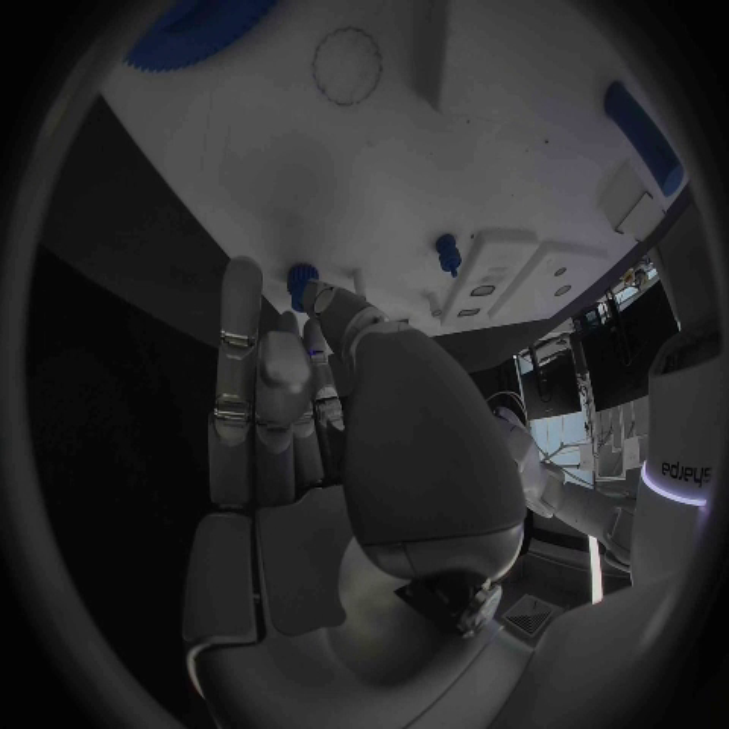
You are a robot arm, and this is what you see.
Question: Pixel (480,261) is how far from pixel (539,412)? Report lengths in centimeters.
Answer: It comes to 166 centimeters.

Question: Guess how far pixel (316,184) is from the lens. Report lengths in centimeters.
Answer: Roughly 8 centimeters.

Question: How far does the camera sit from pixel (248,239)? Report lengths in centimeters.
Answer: Somewhere near 10 centimeters.

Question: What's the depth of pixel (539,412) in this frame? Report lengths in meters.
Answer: It's about 1.15 meters away.

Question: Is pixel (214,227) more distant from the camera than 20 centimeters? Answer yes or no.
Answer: No

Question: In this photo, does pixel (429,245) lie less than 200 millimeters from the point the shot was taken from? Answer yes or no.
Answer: Yes

